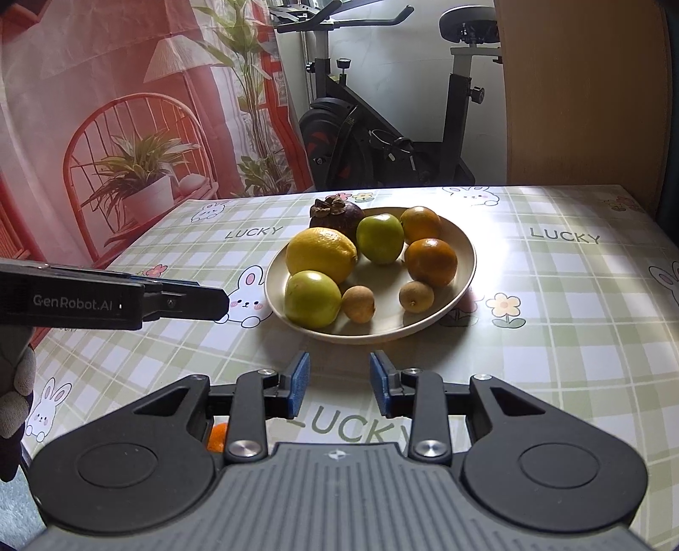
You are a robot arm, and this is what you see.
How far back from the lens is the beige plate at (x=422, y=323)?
204 millimeters.

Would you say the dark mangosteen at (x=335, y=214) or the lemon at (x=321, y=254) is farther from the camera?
The dark mangosteen.

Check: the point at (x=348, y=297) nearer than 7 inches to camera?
No.

